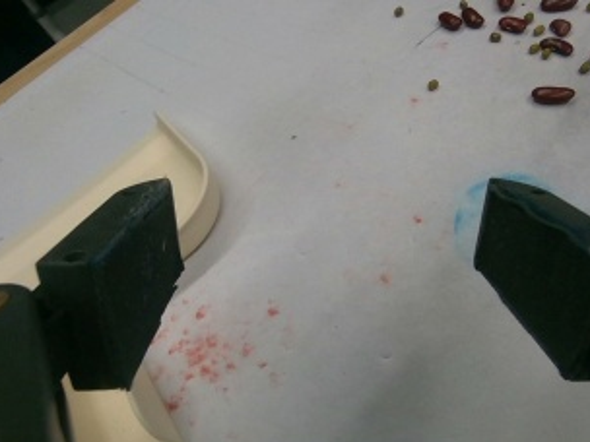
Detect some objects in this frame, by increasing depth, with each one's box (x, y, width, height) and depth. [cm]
- red kidney bean: [532, 87, 42, 18]; 18.3 cm
- red kidney bean: [540, 37, 34, 19]; 19.6 cm
- red kidney bean: [549, 19, 24, 18]; 20.4 cm
- red kidney bean: [499, 16, 29, 19]; 21.5 cm
- red kidney bean: [439, 12, 23, 19]; 23.1 cm

